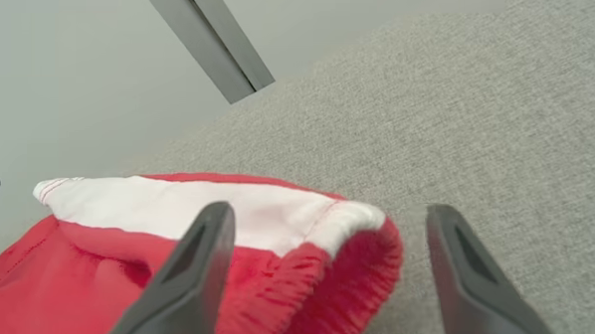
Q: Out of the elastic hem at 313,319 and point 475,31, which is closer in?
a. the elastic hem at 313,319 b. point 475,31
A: a
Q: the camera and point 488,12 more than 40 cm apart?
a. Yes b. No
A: b
